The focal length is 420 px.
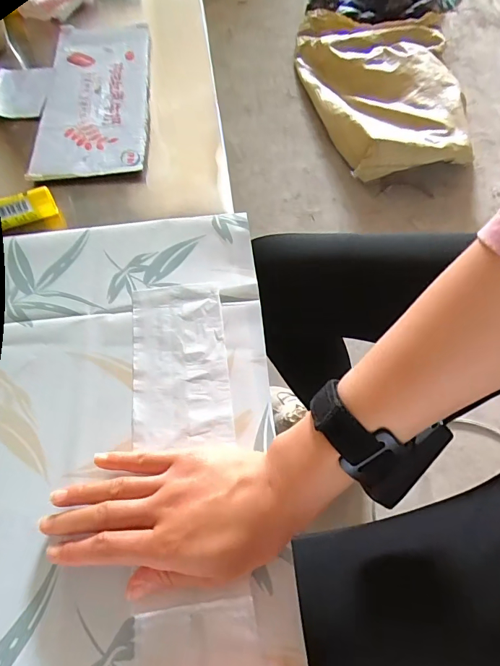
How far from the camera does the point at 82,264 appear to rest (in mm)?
406

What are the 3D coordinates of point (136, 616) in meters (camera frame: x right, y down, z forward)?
(-0.073, 0.182, 0.270)

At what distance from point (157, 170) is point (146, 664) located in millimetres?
464

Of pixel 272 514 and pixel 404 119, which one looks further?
pixel 404 119

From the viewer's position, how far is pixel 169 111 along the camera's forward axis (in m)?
0.54

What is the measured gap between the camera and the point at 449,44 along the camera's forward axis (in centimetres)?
159.3

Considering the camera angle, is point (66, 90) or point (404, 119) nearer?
point (66, 90)

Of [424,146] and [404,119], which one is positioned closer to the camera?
[424,146]

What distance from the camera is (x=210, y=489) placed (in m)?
0.28

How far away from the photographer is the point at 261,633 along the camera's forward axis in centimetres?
26.5

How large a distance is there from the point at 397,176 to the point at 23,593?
1.22m

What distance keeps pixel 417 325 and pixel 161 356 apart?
21.3 cm

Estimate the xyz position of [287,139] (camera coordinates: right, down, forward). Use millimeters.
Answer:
(115, -599, 1299)

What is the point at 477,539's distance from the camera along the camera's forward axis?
0.29 metres

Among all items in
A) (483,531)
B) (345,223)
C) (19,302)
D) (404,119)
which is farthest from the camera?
(404,119)

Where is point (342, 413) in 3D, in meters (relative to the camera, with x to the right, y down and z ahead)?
(0.053, 0.046, 0.242)

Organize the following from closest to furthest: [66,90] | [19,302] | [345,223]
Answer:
1. [19,302]
2. [66,90]
3. [345,223]

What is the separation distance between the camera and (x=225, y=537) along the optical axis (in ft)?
0.84

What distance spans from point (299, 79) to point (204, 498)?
1.51m

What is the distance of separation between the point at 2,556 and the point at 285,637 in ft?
0.65

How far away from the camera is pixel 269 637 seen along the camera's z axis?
26.5 centimetres

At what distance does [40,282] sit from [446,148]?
1.12 meters

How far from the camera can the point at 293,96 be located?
4.680ft
